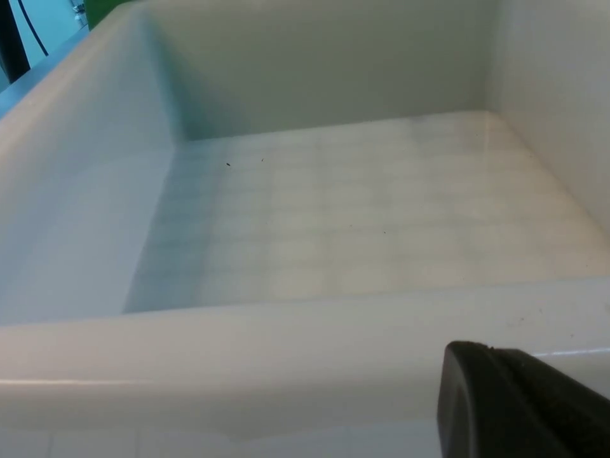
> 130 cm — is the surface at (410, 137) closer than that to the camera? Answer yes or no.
yes
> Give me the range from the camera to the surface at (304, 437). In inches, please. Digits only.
5.5
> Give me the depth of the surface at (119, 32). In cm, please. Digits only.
47.3
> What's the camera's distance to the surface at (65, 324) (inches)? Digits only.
5.7
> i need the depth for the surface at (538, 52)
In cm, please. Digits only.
48.6
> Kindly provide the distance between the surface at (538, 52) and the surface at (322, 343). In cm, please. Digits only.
43.5
